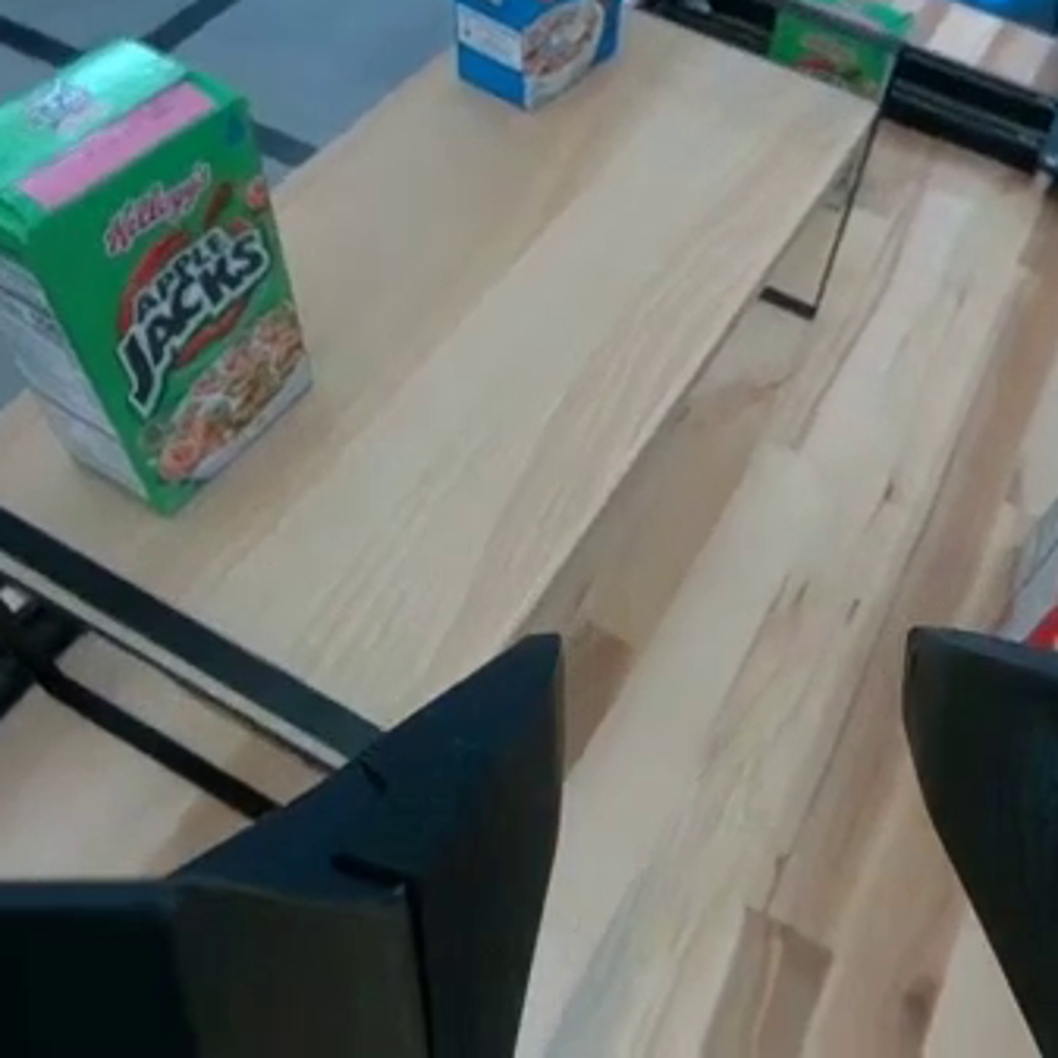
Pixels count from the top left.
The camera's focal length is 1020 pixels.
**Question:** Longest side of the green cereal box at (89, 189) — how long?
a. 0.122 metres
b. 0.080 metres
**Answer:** a

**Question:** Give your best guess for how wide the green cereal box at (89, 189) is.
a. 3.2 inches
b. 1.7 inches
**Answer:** a

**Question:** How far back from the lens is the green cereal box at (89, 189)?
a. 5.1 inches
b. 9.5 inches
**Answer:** b

